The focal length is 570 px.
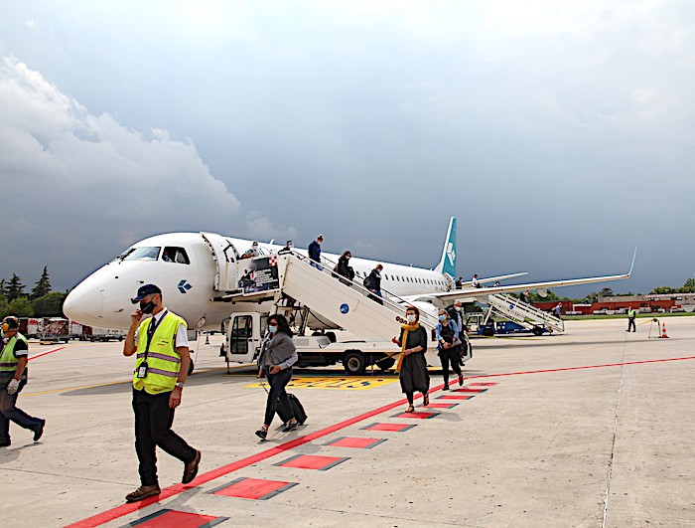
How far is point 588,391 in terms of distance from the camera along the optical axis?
10867 mm

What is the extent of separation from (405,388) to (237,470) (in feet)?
12.7

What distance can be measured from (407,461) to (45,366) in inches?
817

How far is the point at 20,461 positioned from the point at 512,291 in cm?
2409

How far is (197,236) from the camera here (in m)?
17.1

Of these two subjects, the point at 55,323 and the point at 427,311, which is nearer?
the point at 427,311

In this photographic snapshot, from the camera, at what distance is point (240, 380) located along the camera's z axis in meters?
15.3

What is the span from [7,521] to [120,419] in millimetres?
4965

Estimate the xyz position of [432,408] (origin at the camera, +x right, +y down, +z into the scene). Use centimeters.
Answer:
(143, 243, 956)

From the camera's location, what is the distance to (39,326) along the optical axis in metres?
52.7

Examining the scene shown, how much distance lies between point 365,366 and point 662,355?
9.78m

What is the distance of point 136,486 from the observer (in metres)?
5.55

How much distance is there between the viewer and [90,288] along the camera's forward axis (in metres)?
13.8

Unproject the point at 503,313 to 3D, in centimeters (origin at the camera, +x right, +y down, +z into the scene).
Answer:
(971, 308, 3525)

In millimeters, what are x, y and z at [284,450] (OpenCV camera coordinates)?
(-762, 2255, 6855)

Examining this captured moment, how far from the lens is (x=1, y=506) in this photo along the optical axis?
5.01m

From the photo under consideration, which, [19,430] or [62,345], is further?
[62,345]

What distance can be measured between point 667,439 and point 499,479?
2749 millimetres

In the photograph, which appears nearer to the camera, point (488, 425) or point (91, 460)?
point (91, 460)

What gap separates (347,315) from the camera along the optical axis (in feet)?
50.8

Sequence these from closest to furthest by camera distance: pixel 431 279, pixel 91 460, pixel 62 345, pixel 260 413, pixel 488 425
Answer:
pixel 91 460 → pixel 488 425 → pixel 260 413 → pixel 431 279 → pixel 62 345

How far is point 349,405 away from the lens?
10.2 metres

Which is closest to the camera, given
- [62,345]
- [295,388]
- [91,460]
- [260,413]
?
[91,460]
